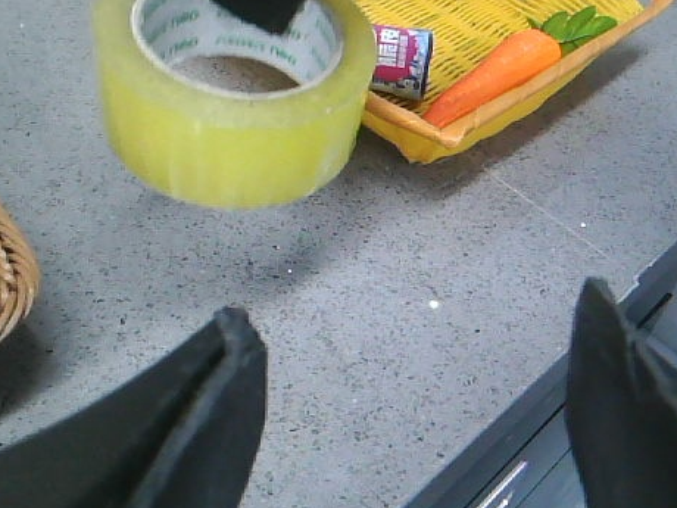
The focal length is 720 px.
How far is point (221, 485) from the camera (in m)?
0.10
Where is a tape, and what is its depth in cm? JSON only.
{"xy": [233, 103], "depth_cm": 26.5}
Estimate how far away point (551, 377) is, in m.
0.38
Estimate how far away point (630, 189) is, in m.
0.48
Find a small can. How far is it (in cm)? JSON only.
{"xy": [401, 59], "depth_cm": 47.2}
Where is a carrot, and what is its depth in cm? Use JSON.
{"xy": [495, 75], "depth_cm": 48.4}
